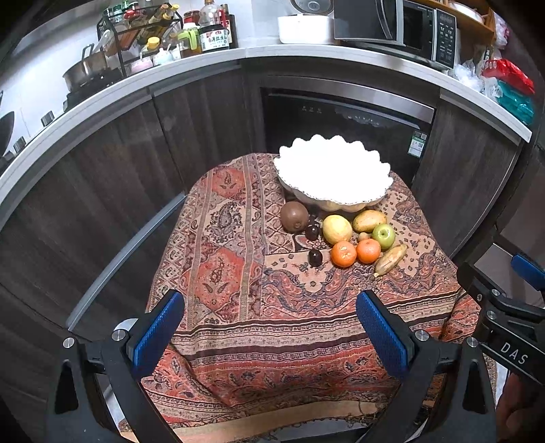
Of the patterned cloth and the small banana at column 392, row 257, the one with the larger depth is the small banana.
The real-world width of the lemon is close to 0.055 m.
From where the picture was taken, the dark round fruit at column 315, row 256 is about 0.359 m away.
